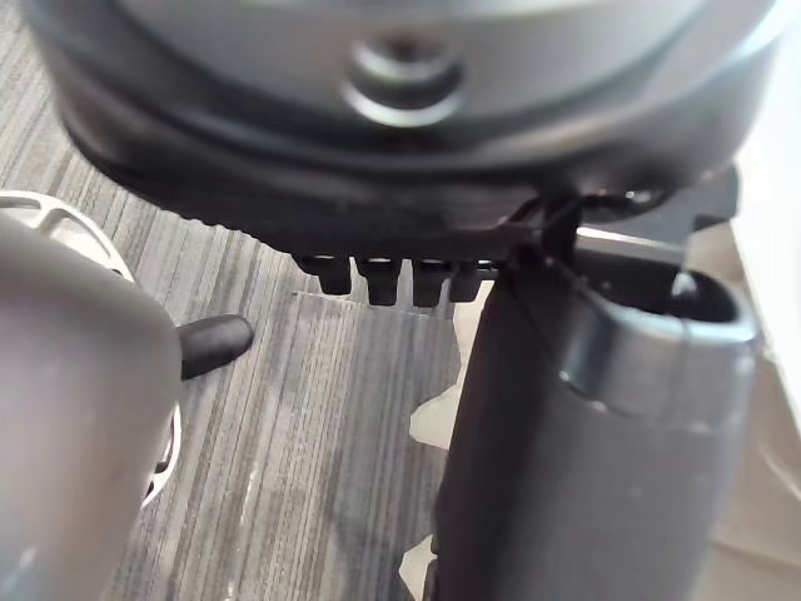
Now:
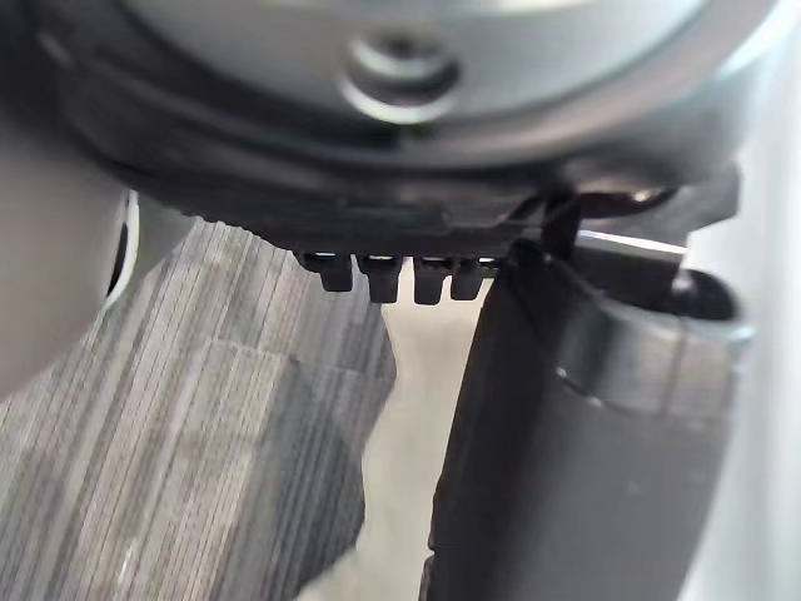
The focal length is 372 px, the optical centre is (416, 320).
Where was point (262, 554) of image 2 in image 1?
[359, 485]
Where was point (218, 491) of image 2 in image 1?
[314, 426]
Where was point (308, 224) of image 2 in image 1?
on the gripper
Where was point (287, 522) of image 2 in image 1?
[378, 455]
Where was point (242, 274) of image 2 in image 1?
hidden
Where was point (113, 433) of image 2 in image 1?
[222, 376]
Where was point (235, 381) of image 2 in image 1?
[318, 326]
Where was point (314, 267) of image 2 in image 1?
on the gripper
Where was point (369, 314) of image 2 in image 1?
hidden
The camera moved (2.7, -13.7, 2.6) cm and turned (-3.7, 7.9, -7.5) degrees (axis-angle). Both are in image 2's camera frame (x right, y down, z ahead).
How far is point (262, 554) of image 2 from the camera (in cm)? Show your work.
Match in image 1: (359, 485)
Lens distortion: small
With the camera's turn undone = (359, 485) rotated by (3.7, -7.9, 7.5) degrees = (287, 450)
Parallax in y = 450 - 554 = -104 px
Pixels from centre = 450 - 320 = 130 px
Depth = (focal length * move down - pixels from centre * move ahead) / parallax = (372 * (-13.7) - 130 * 2.6) / (-104) = (-5096.4 - 338) / (-104) = -5434.4 / (-104) = 52.3 cm
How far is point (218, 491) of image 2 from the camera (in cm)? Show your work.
Match in image 1: (314, 426)
Lens distortion: small
With the camera's turn undone = (314, 426) rotated by (3.7, -7.9, 7.5) degrees = (246, 387)
Parallax in y = 387 - 491 = -104 px
Pixels from centre = 387 - 320 = 67 px
Depth = (focal length * move down - pixels from centre * move ahead) / parallax = (372 * (-13.7) - 67 * 2.6) / (-104) = (-5096.4 - 174.2) / (-104) = -5270.6 / (-104) = 50.7 cm
